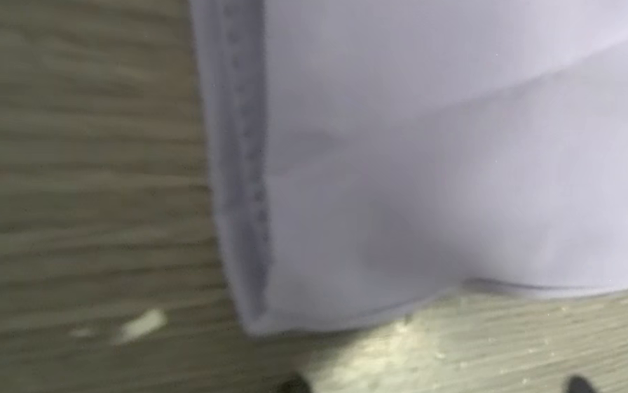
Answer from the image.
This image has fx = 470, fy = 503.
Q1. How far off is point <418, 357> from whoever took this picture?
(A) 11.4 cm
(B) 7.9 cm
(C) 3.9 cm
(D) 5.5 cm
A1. A

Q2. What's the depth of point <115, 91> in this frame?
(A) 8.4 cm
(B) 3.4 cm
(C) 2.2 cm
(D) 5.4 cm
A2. A

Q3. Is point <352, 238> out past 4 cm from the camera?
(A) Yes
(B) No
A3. A

